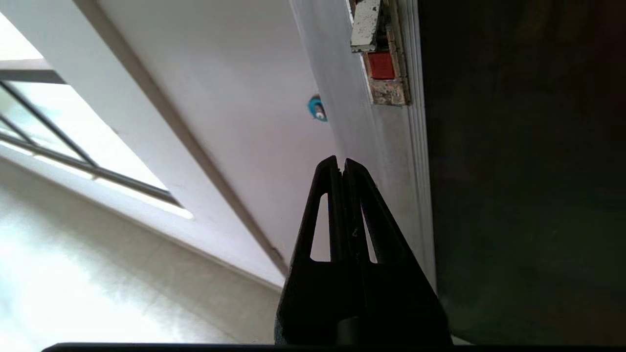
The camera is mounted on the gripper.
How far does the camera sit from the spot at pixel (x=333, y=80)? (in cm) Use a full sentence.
Judging by eye, the spot at pixel (x=333, y=80) is 21.4 cm from the camera.
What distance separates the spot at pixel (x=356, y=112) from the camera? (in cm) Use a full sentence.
Judging by eye, the spot at pixel (x=356, y=112) is 22.7 cm from the camera.
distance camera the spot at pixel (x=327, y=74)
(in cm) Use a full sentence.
The estimated depth of the spot at pixel (x=327, y=74) from the camera is 21.1 cm.
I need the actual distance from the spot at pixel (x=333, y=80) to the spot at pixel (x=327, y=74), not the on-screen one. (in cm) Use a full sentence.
Taking depth into account, the spot at pixel (x=333, y=80) and the spot at pixel (x=327, y=74) are 0.6 cm apart.
